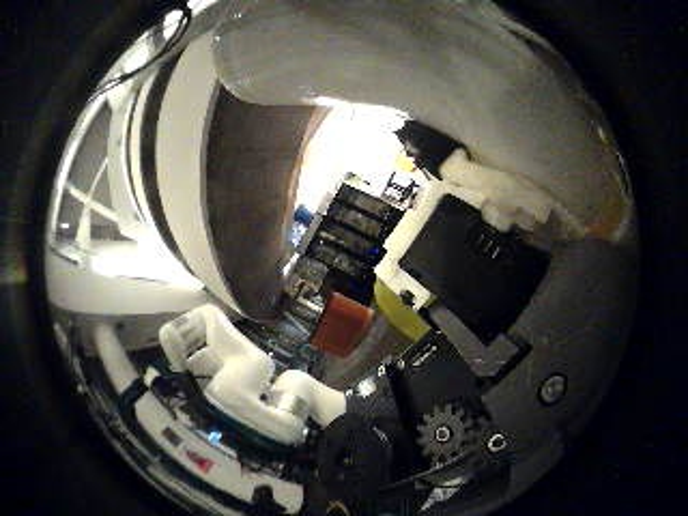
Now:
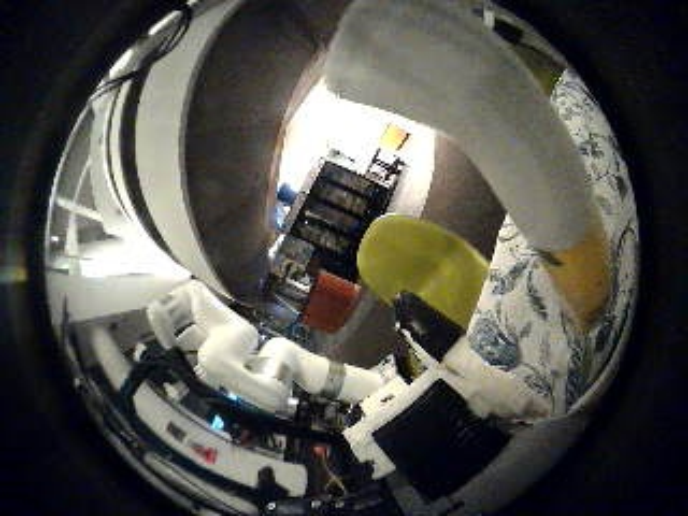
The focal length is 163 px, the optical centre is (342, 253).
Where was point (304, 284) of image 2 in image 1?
[315, 304]
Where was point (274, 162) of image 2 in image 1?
[292, 182]
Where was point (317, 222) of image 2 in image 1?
[332, 243]
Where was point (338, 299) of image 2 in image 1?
[350, 323]
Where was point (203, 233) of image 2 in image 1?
[219, 248]
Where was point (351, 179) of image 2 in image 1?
[366, 202]
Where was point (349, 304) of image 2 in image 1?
[361, 328]
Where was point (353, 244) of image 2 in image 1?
[366, 266]
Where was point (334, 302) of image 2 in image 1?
[346, 325]
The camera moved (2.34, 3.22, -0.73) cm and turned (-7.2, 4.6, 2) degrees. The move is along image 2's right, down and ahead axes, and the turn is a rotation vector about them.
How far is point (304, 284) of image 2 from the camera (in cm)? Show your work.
Same point in image 1: (315, 304)
Lens distortion: small
With the camera's turn undone = (315, 304) rotated by (7.2, -4.6, -2) degrees = (304, 284)
Disparity in x = 304 - 304 = 0 px, too small to triangulate
Depth by eye ≈ 529.7 cm
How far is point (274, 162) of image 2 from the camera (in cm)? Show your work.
Same point in image 1: (292, 182)
Lens distortion: too large to triangulate
Depth by eye ≈ 256.3 cm
